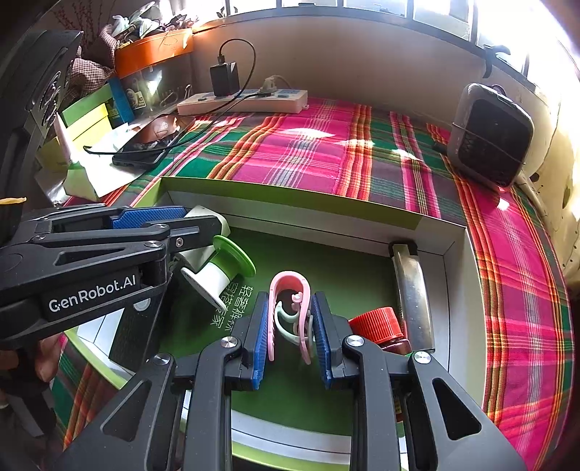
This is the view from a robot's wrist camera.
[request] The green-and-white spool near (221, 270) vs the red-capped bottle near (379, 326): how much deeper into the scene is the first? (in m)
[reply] 0.028 metres
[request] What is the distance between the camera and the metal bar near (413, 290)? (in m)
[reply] 0.121 metres
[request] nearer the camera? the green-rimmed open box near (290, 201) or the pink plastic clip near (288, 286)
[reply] The pink plastic clip
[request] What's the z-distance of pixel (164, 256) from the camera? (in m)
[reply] 0.071 metres
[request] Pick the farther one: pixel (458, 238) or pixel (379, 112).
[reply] Pixel (379, 112)
